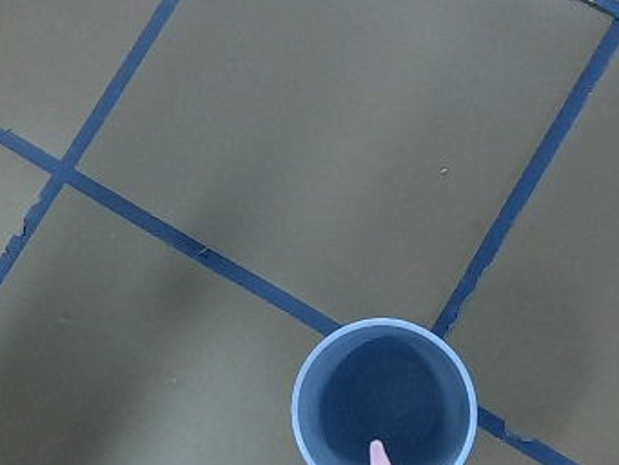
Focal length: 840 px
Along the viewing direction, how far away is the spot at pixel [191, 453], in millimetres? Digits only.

466

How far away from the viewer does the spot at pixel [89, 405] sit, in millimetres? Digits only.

480

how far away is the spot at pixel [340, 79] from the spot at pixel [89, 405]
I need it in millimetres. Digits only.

234

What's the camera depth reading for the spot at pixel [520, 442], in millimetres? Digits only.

441

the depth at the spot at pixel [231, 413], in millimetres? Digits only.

467

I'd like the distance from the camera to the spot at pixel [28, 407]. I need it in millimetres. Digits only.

485

